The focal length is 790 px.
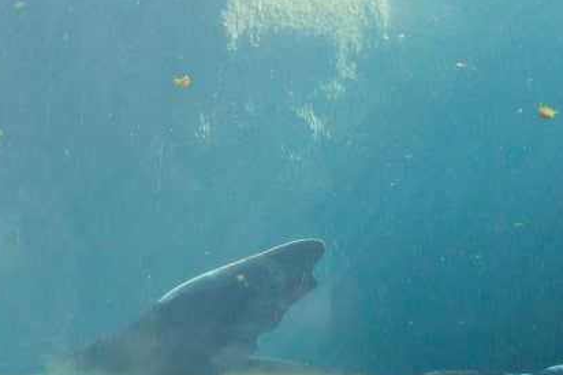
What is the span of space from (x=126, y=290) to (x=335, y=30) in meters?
1.60

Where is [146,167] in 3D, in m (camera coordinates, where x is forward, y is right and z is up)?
(3.67, -0.64, 0.09)

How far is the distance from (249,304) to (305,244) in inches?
14.0

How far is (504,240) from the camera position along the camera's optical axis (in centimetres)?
288

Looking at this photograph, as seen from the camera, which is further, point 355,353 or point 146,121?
point 146,121

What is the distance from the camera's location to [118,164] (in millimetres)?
3516

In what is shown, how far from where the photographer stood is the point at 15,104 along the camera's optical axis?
3485mm

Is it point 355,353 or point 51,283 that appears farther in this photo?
point 51,283

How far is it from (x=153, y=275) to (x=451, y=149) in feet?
5.16

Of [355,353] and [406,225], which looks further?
[406,225]

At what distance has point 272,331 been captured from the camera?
312 centimetres

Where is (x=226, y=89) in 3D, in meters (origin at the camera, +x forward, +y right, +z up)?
(3.47, -0.25, 0.43)

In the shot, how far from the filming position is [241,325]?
10.2 ft

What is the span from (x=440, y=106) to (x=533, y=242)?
151 centimetres

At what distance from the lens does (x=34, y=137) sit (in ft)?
11.5

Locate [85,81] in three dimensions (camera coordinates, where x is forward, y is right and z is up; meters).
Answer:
(3.36, -0.86, 0.46)

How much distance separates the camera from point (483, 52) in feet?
10.4

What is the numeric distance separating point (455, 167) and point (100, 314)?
1.72 metres

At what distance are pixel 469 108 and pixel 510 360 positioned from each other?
1637 millimetres

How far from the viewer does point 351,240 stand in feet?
11.2

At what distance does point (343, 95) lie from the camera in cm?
361
